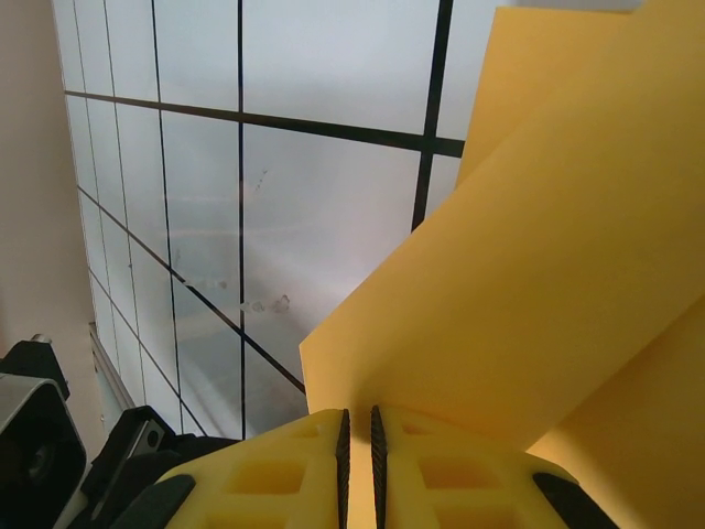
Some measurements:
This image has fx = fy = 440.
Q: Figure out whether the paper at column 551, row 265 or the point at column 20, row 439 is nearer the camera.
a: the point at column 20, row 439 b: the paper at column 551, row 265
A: b: the paper at column 551, row 265
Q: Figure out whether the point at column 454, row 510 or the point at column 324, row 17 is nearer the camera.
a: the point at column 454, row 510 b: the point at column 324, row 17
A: a: the point at column 454, row 510
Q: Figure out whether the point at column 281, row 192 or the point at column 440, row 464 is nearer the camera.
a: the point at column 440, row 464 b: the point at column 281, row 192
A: a: the point at column 440, row 464
